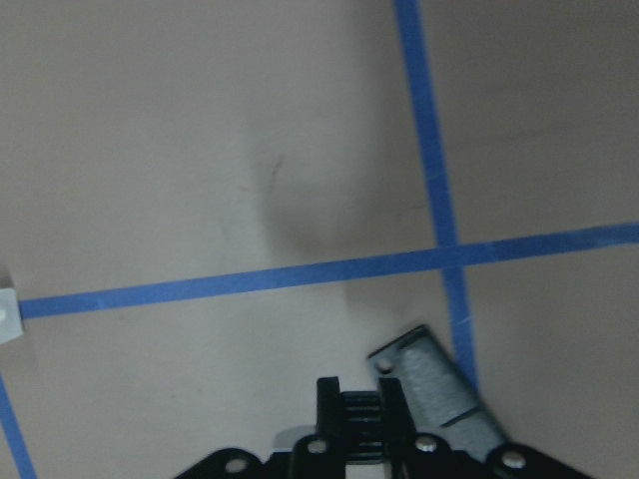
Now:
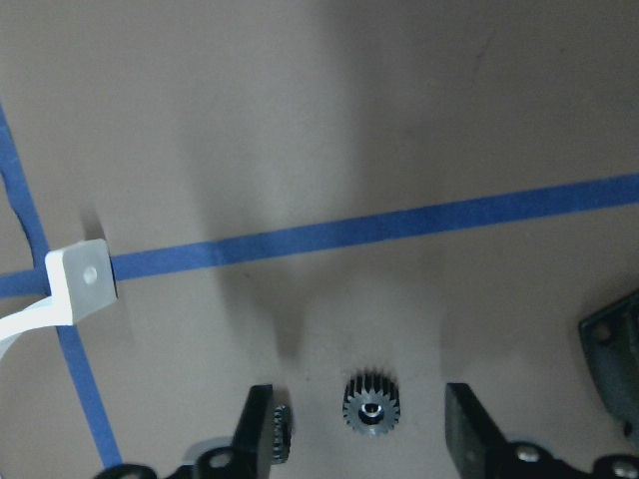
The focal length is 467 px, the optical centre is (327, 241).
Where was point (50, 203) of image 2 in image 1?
out of view
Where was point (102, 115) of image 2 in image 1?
out of view
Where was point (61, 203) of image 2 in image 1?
out of view
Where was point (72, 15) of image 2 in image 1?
out of view
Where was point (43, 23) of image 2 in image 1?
out of view
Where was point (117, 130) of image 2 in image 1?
out of view
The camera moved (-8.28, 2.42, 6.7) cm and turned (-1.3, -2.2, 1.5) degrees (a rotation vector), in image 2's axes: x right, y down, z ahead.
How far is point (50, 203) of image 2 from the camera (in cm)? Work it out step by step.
Same point in image 1: out of view, so can't triangulate
Depth by eye: about 17.7 cm
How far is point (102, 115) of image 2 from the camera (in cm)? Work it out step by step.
Same point in image 1: out of view, so can't triangulate
Depth by eye: about 16.6 cm
